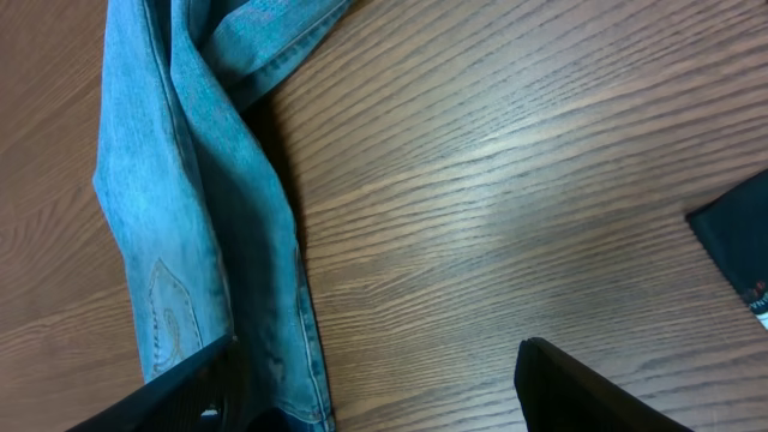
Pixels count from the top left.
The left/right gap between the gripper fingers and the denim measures 0.127 metres to the left.
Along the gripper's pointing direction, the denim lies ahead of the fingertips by 0.219 metres.
